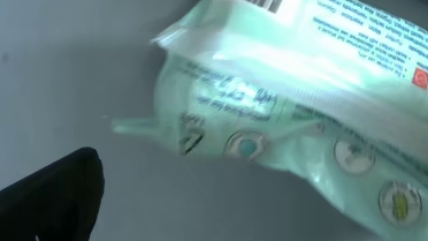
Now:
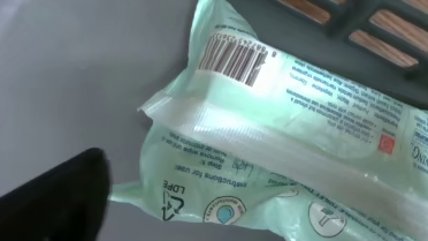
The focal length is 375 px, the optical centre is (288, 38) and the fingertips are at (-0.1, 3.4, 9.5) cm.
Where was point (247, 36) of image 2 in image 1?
out of view
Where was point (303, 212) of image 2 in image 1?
[329, 149]
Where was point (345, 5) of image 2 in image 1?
out of view
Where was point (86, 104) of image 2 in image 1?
[97, 37]
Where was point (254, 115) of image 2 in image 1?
[279, 45]
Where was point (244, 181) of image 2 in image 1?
[267, 115]
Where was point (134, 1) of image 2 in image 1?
out of view
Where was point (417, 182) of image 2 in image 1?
out of view
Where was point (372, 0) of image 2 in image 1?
out of view
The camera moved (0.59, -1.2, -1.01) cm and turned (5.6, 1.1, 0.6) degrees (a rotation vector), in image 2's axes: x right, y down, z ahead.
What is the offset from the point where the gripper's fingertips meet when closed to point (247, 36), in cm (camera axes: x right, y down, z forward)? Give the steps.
Same point in image 1: out of view, so can't triangulate
Depth by eye ≈ 13.0 cm
Right of the camera = (x − centre x) × depth ÷ focal length = (247 − 288) × 13.0 ÷ 375 = -1.4 cm
Down from the camera = (y − centre y) × depth ÷ focal length = (36 − 38) × 13.0 ÷ 375 = -0.1 cm
Offset = (right, down, depth) − fingertips = (-1.4, -0.1, 13.0) − (-0.1, 3.4, 9.5) = (-1.3, -3.5, 3.5) cm
Would the fingertips close on that exact spot? no
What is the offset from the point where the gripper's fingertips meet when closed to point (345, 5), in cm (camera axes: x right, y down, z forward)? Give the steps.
Same point in image 1: out of view, so can't triangulate
Depth by eye ≈ 12.2 cm
Right of the camera = (x − centre x) × depth ÷ focal length = (345 − 288) × 12.2 ÷ 375 = 1.9 cm
Down from the camera = (y − centre y) × depth ÷ focal length = (5 − 38) × 12.2 ÷ 375 = -1.1 cm
Offset = (right, down, depth) − fingertips = (1.9, -1.1, 12.2) − (-0.1, 3.4, 9.5) = (2.0, -4.5, 2.7) cm
Would the fingertips close on that exact spot? no
